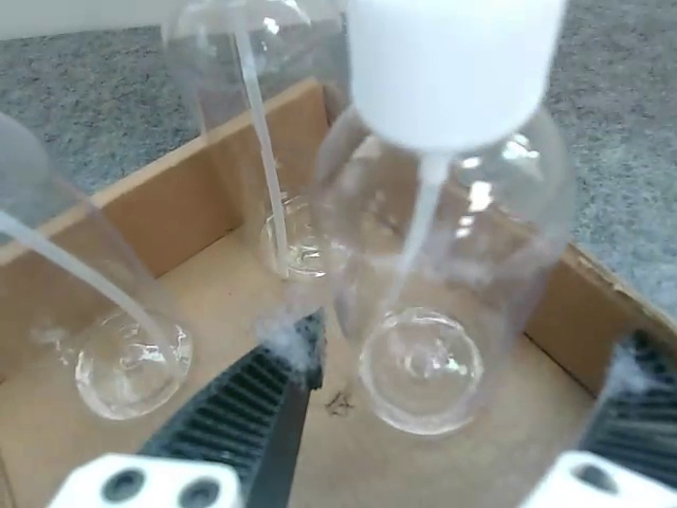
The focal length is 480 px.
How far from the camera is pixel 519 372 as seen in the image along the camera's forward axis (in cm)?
13.7

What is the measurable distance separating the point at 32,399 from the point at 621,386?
0.163m

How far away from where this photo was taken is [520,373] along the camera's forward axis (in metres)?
0.137

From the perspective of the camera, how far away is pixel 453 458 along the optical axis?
0.128 meters

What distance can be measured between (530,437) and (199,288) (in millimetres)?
113

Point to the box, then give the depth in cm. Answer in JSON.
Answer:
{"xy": [170, 211], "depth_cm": 15.8}

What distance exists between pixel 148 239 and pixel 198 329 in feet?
0.113

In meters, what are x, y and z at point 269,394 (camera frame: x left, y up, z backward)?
(0.014, -0.029, -0.100)

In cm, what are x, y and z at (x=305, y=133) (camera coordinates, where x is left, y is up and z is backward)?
(1.1, 3.9, -15.7)

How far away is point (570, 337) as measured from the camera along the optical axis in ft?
0.411

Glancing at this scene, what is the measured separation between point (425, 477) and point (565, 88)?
0.163 m

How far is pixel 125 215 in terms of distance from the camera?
0.148 metres

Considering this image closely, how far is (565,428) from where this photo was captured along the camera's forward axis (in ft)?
0.421

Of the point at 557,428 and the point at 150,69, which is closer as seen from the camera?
the point at 557,428

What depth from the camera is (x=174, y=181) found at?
0.496 ft

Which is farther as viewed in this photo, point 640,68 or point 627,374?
point 640,68

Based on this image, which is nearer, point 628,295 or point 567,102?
point 628,295

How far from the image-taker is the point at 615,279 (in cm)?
10.7
